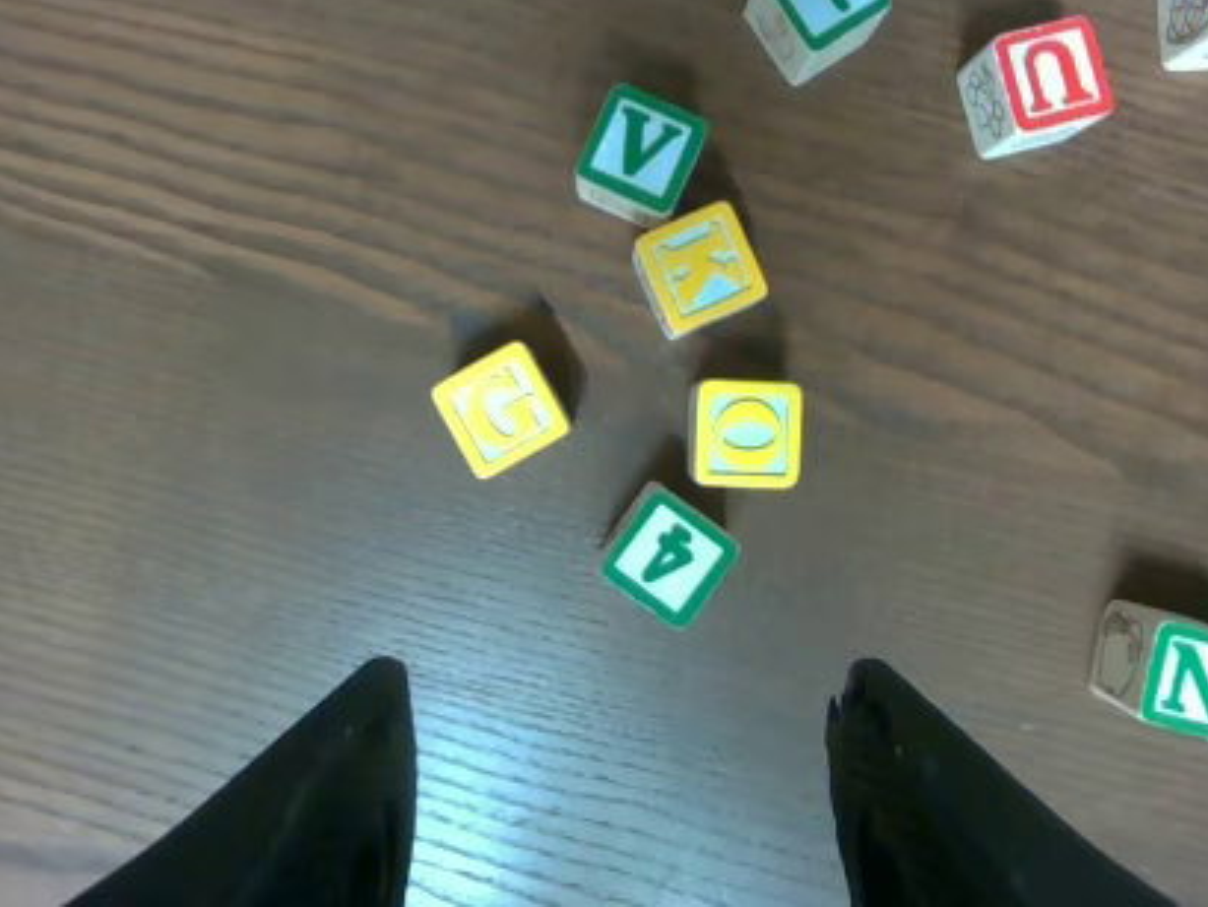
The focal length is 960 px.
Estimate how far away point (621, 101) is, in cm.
27.6
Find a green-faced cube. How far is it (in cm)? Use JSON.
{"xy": [639, 163], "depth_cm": 27.5}
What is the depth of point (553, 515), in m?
0.30
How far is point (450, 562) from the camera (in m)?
0.30
